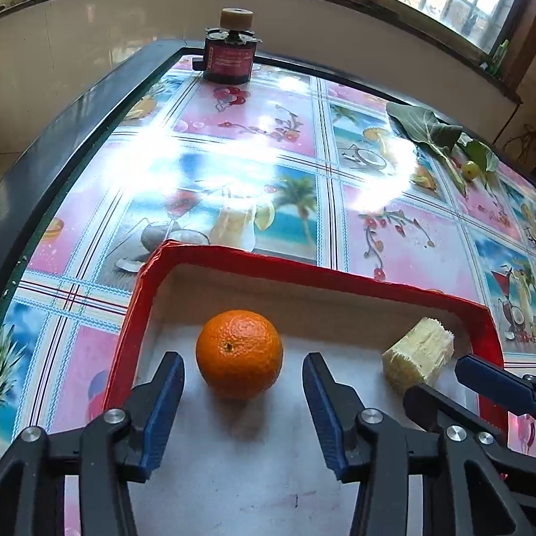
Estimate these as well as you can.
Which direction in the image, down or up, should the orange @ (239, 354) be moved toward the red-rimmed tray @ (295, 272)?
Options: down | up

up

Is the orange @ (239, 354) narrow enough to be grasped by fingers that can open only to 61mm?
Options: No | Yes

Yes

